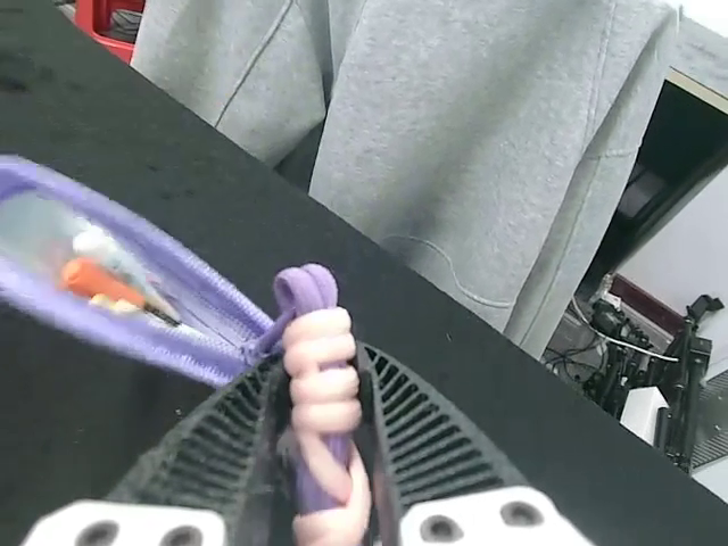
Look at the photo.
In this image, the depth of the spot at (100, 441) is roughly 30.0 centimetres.
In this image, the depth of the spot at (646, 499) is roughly 37.7 centimetres.
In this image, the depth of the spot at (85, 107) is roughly 50.1 centimetres.
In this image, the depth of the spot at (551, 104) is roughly 57.5 centimetres.
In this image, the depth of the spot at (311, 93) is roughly 75.0 centimetres.
